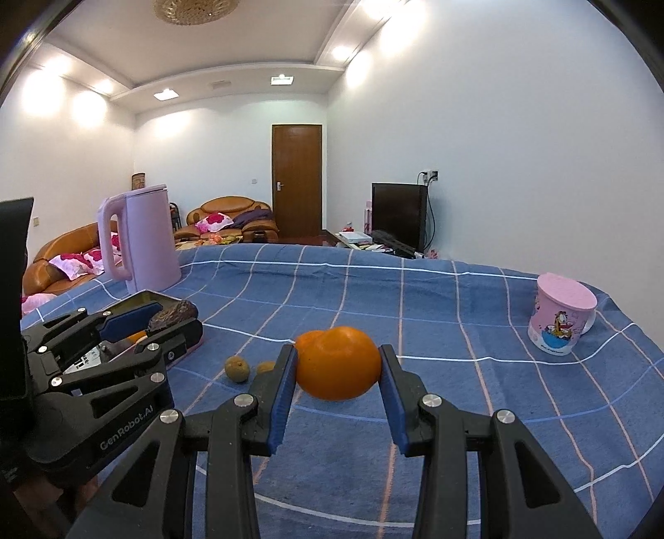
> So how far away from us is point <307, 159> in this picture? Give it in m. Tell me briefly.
4.0 metres.
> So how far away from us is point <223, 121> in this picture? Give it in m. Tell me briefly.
3.4 metres.
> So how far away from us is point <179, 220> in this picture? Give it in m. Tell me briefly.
3.7 metres.
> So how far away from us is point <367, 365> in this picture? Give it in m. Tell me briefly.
0.1 metres.
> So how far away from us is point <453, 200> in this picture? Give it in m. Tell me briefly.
1.4 metres.
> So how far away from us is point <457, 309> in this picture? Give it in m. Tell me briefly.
0.4 metres.
